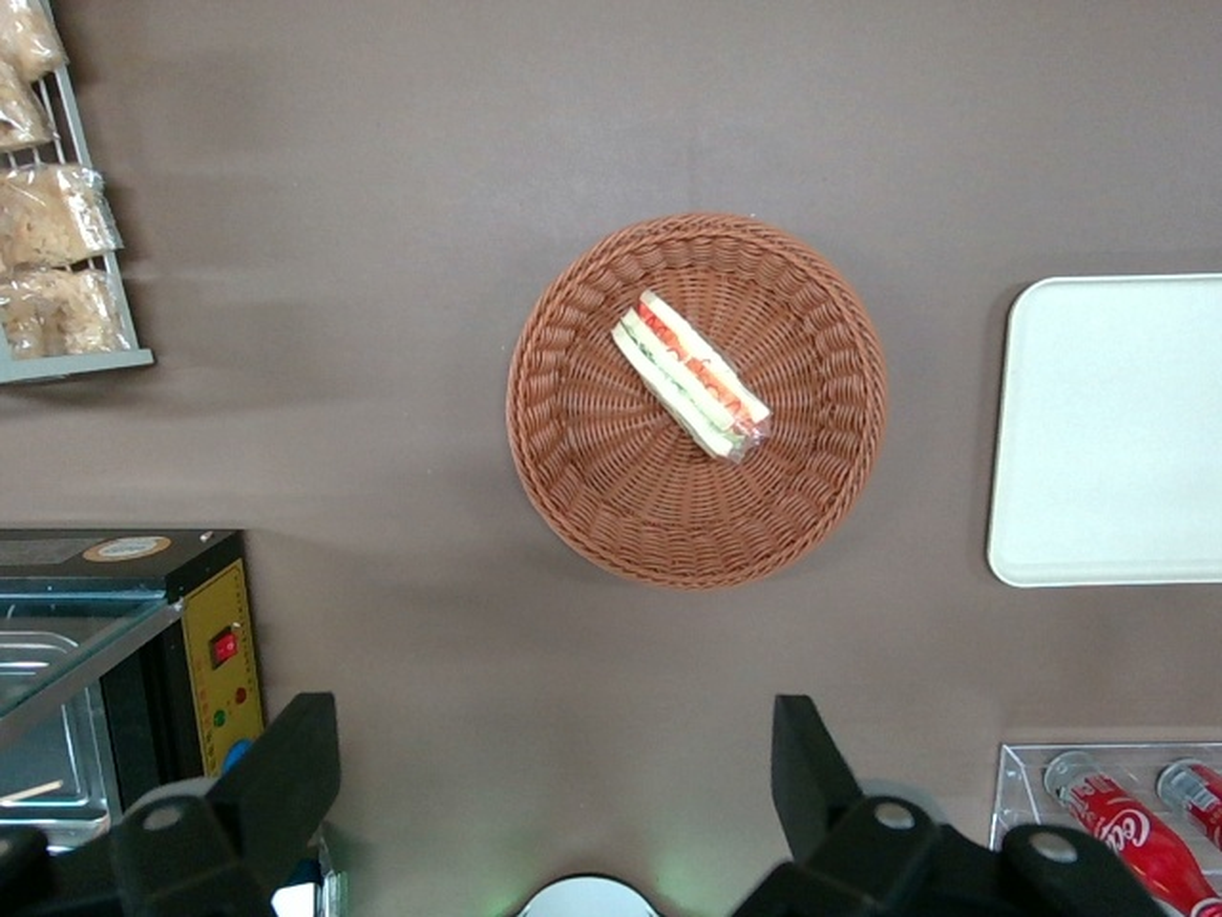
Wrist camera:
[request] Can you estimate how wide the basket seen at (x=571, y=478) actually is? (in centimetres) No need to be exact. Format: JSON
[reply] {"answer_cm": 29}
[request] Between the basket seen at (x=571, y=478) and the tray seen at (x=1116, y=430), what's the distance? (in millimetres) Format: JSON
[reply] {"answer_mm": 466}
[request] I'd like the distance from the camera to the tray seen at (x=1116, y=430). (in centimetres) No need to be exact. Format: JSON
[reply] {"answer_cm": 63}
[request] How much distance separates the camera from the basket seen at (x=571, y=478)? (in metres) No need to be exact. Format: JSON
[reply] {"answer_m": 0.62}
